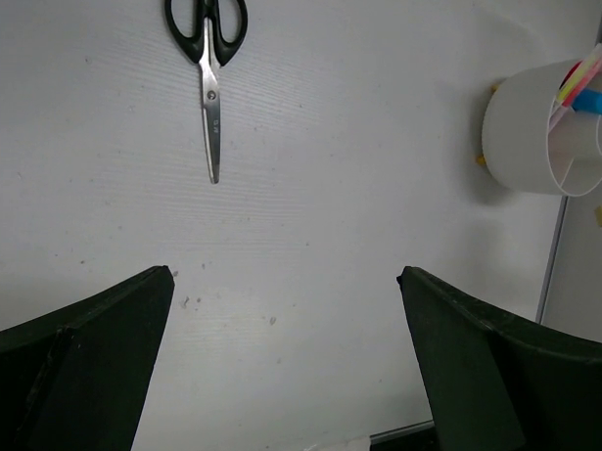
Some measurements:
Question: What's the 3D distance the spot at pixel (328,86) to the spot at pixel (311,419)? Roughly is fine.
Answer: 35 centimetres

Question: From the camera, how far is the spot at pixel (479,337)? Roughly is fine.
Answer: 9 centimetres

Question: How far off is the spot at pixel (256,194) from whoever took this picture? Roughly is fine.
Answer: 35 centimetres

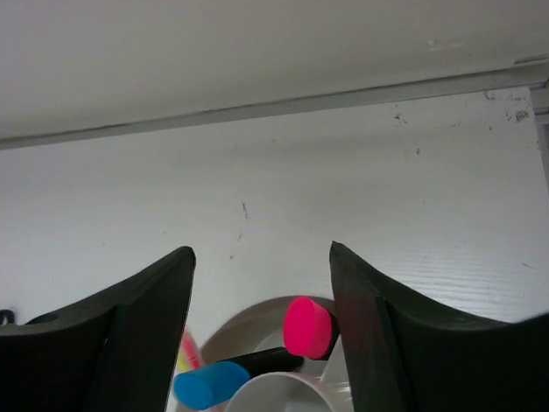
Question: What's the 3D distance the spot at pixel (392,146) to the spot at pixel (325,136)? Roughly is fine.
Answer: 7 centimetres

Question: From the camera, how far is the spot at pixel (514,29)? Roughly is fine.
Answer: 30 centimetres

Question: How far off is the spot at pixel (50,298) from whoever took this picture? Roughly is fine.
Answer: 40 centimetres

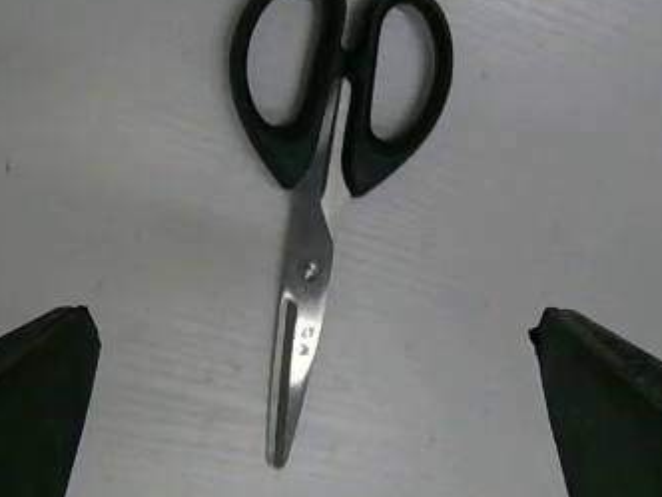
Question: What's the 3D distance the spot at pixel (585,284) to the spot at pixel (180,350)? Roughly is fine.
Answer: 14 centimetres

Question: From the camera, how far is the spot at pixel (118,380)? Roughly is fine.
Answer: 24 centimetres

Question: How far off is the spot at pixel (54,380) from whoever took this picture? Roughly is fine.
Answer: 13 centimetres

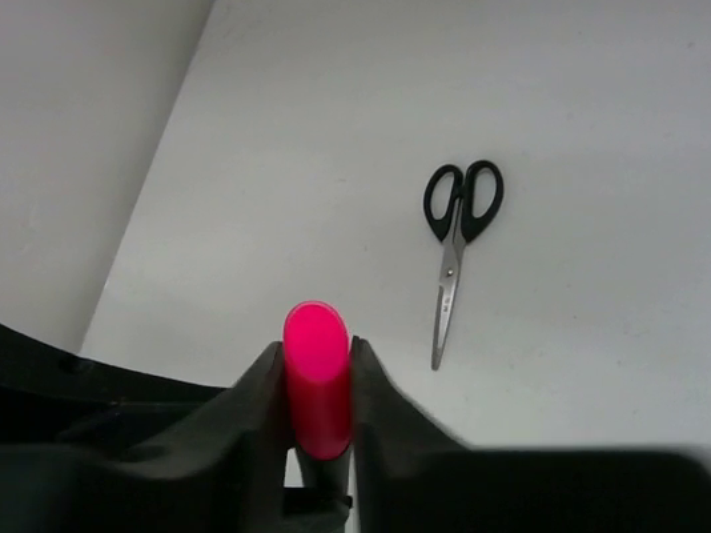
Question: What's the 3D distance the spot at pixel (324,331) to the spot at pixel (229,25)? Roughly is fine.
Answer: 72 centimetres

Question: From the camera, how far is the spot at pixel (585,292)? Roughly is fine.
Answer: 33 centimetres

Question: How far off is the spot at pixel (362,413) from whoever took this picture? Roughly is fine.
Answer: 9 centimetres

